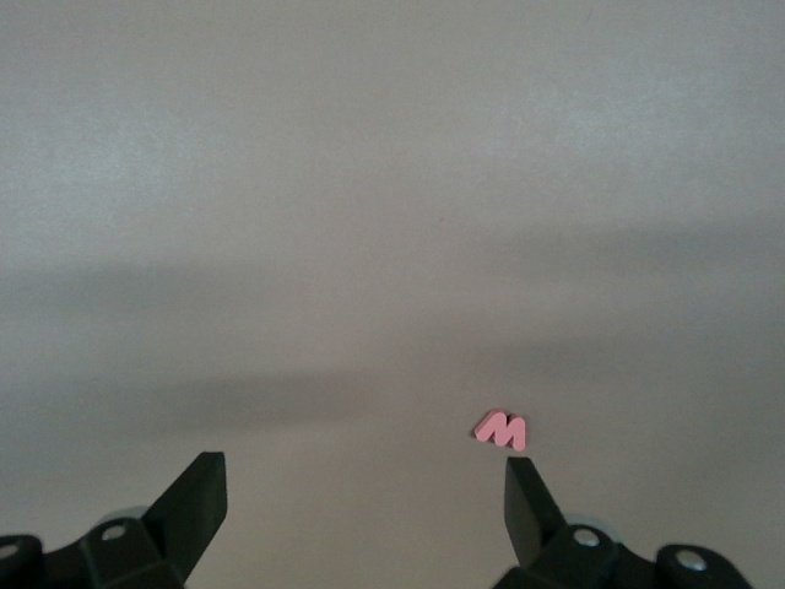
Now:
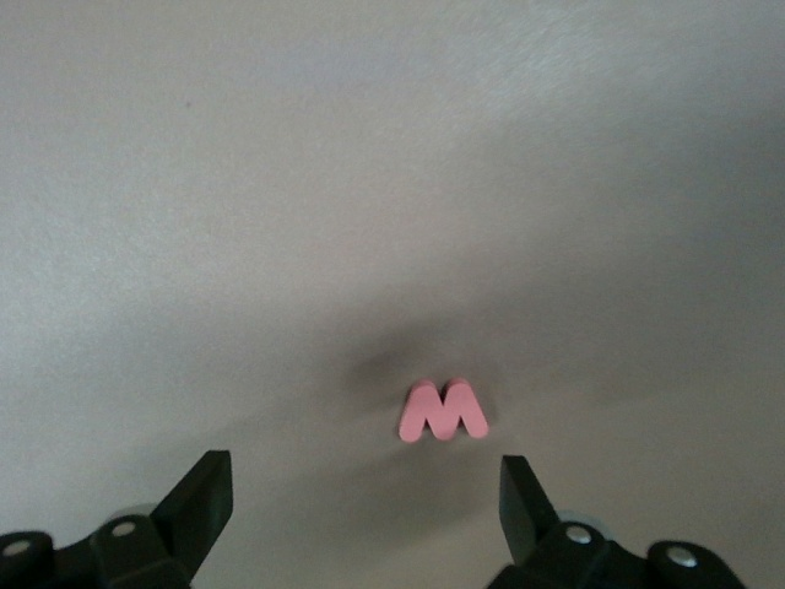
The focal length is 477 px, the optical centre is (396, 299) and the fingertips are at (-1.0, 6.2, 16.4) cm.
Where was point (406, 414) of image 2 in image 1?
[482, 425]
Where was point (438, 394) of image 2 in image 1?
[506, 419]
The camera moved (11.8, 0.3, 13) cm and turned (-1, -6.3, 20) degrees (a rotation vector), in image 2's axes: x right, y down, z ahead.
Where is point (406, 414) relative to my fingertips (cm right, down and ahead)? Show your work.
In image 1: (482, 425)
Lens distortion: small
With the camera's turn undone = (482, 425) rotated by (1, 6.3, -20) degrees = (574, 373)
Disparity in x = 574 − 406 = 168 px
Pixels from centre = 574 − 396 = 178 px
Depth = (focal length × move right − pixels from centre × move ahead) / disparity = (477 × 11.8 − 178 × 13) / 168 = (5628.6 − 2314) / 168 = 3314.6 / 168 = 19.7 cm
Right of the camera = (x − centre x) × depth / focal length = (406 − 396) × 19.7 / 477 = 0.4 cm
Down from the camera = (y − centre y) × depth / focal length = (414 − 299) × 19.7 / 477 = 4.7 cm
Offset = (right, down, depth) − fingertips = (0.4, 4.7, 19.7) − (-1.0, 6.2, 16.4) = (1.4, -1.5, 3.3) cm
Between the fingers? no
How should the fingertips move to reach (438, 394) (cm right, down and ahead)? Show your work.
In image 1: (506, 419)
Lens distortion: small
With the camera's turn undone = (506, 419) rotated by (1, 6.3, -20) degrees = (596, 359)
Disparity in x = 596 − 438 = 158 px
Pixels from centre = 596 − 396 = 200 px
Depth = (focal length × move right − pixels from centre × move ahead) / disparity = (477 × 11.8 − 200 × 13) / 158 = (5628.6 − 2600) / 158 = 3028.6 / 158 = 19.2 cm
Right of the camera = (x − centre x) × depth / focal length = (438 − 396) × 19.2 / 477 = 1.7 cm
Down from the camera = (y − centre y) × depth / focal length = (394 − 299) × 19.2 / 477 = 3.8 cm
Offset = (right, down, depth) − fingertips = (1.7, 3.8, 19.2) − (-1.0, 6.2, 16.4) = (2.7, -2.4, 2.8) cm
Between the fingers? no
